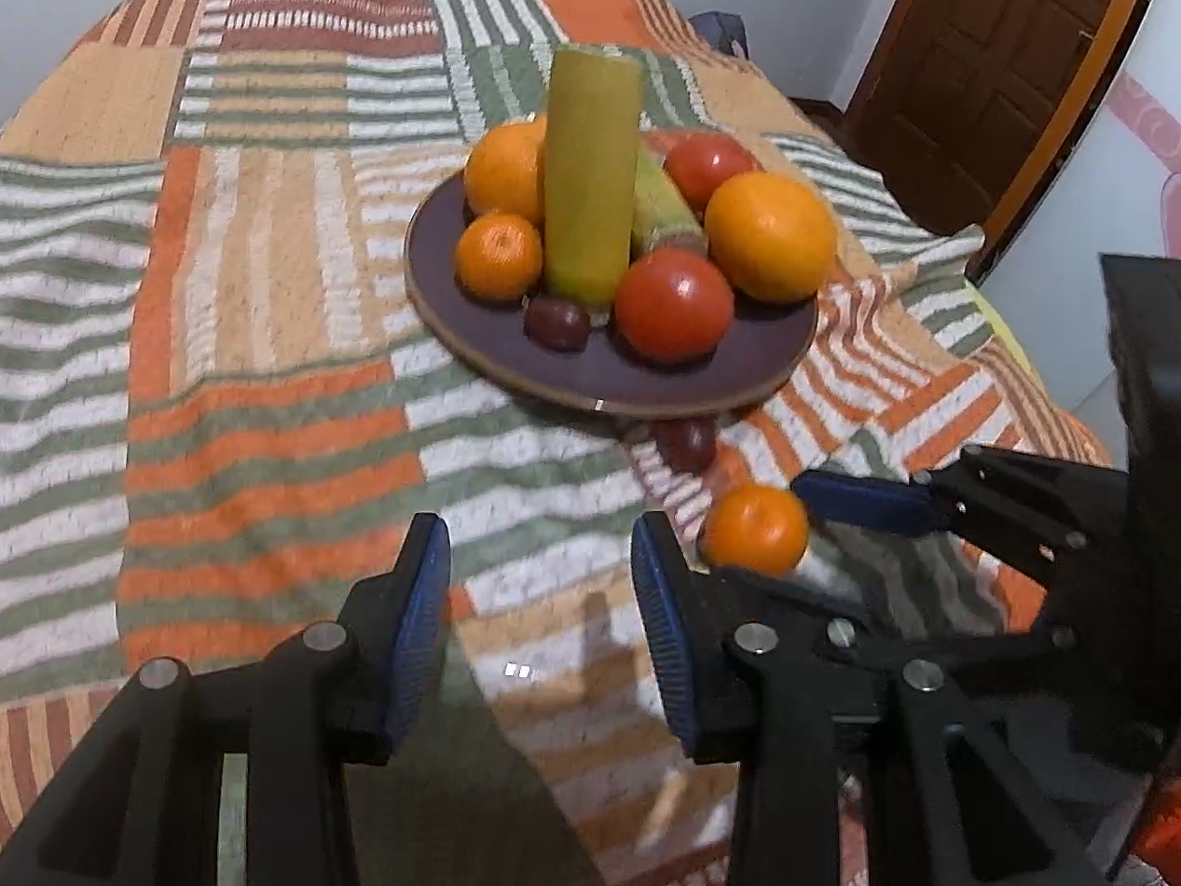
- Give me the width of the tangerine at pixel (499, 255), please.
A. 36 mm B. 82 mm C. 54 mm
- A
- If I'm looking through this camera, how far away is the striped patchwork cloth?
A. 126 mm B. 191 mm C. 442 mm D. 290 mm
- B
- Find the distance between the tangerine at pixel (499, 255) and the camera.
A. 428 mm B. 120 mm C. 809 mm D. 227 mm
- D
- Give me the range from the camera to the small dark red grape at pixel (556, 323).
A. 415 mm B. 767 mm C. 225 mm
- C
